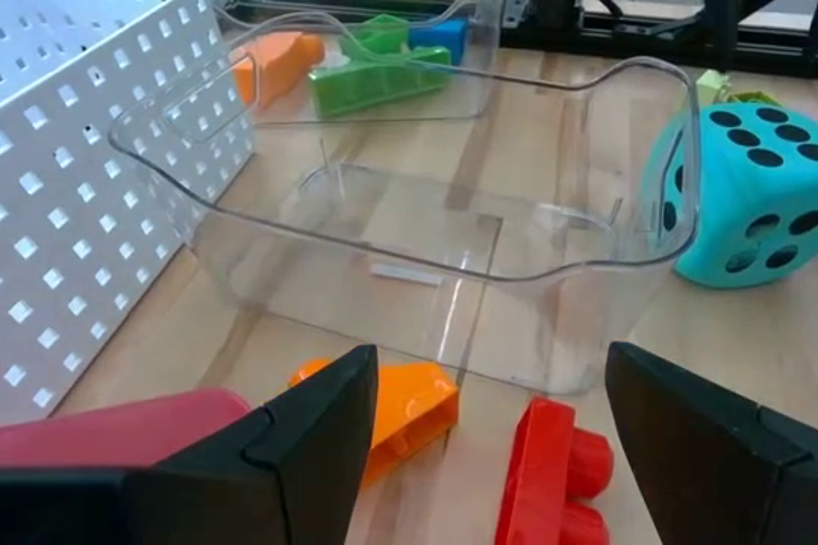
Q: Distance between end-effector fingertips and the orange brick @ [394, 407]? Reply in plain English.
A: From the fingertips, the distance to the orange brick @ [394, 407] comes to 11.1 cm.
Q: Which direction and how far sideways to align the fingertips with the teal die @ [750, 191]? Reply in plain English.
A: The TCP must translate sideways to align with the teal die @ [750, 191], by 13.8 cm right.
Q: to reach the red brick @ [558, 477] the gripper should move how much each direction in its frame
Reply in plain English.
A: The arm brings its fingertips to the red brick @ [558, 477] by translating the gripper 3.1 cm right, 8.0 cm down and 5.3 cm forward.
Q: Which way is the white perforated basket @ [67, 197] from the fingertips, left or right, and how far? Reply in plain English.
A: To line the gripper up with the white perforated basket @ [67, 197], it needs to move 19.2 cm left.
Q: how far forward must the claw go to be level with the teal die @ [750, 191]
Reply in plain English.
A: Projected onto the approach axis, the distance from the fingertips to the teal die @ [750, 191] comes to 14.5 cm.
